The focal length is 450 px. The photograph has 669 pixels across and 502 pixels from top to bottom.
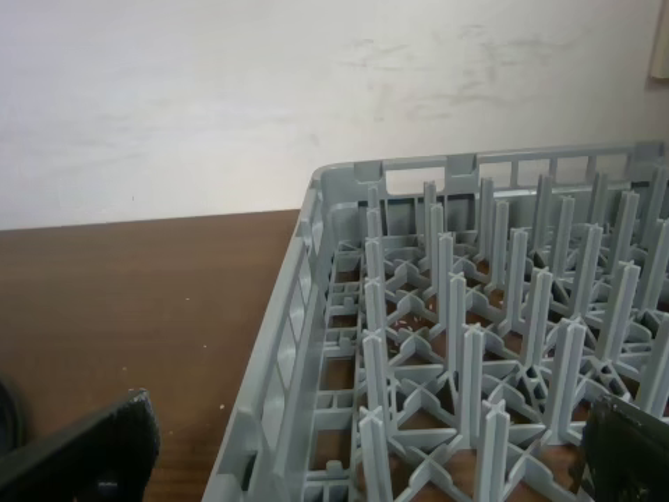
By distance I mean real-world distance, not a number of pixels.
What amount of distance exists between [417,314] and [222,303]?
7.86 inches

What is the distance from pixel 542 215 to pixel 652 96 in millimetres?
269

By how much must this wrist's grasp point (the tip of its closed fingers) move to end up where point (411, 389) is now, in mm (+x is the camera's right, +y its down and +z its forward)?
(45, 58, 204)

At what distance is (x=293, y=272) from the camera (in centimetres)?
29.6

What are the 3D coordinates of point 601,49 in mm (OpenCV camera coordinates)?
(318, -240, 510)

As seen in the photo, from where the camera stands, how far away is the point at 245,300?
461mm

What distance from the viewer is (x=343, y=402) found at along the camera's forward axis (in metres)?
0.303

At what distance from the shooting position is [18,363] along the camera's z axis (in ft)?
1.369

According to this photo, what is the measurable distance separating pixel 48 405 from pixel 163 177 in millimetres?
349

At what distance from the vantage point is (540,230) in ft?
1.419

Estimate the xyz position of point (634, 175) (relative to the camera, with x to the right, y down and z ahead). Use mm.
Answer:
(301, -76, 428)

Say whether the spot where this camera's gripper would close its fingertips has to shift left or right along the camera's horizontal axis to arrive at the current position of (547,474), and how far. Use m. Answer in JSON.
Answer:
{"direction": "right", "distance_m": 0.106}

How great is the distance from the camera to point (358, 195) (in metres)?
0.483

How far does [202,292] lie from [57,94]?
34.0cm

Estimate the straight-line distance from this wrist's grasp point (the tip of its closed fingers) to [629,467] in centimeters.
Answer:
4.9

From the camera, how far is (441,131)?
574 millimetres

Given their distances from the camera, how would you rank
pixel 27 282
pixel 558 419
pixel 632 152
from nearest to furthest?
pixel 558 419 < pixel 632 152 < pixel 27 282

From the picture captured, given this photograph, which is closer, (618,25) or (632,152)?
(632,152)

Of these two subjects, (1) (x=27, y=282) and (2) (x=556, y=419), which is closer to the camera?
(2) (x=556, y=419)

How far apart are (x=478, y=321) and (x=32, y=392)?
0.365 metres

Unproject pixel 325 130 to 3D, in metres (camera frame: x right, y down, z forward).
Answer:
(-0.011, -0.156, 0.587)

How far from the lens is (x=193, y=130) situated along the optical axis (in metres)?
0.602

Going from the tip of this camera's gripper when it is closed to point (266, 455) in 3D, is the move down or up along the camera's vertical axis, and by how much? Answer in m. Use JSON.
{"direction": "down", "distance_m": 0.059}

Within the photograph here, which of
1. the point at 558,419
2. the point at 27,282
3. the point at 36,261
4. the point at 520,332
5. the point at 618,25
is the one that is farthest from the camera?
the point at 36,261

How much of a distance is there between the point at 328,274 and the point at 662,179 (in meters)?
0.320

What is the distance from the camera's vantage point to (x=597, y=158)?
44.9cm

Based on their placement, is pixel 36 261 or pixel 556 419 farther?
pixel 36 261
